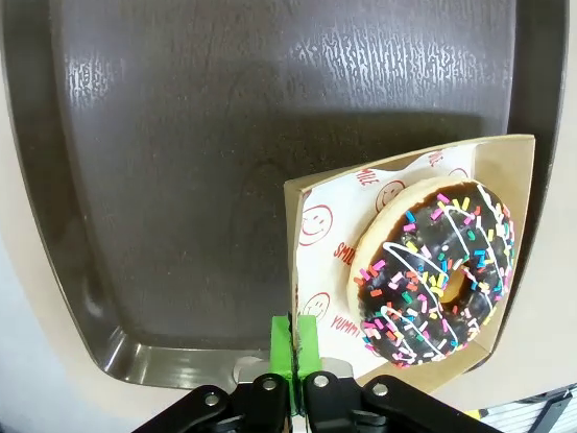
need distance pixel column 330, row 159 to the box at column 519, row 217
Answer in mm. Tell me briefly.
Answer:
Just about 101 mm.
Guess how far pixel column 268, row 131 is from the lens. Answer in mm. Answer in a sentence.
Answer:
It's 186 mm away.
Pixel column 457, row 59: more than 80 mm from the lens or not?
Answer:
Yes.
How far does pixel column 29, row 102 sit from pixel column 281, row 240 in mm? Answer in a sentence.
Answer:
My estimate is 161 mm.
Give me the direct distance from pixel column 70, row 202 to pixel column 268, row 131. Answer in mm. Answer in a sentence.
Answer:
The distance is about 124 mm.
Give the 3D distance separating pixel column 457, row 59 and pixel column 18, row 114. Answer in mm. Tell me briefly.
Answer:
Around 228 mm, point to point.
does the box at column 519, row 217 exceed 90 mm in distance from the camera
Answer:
Yes.
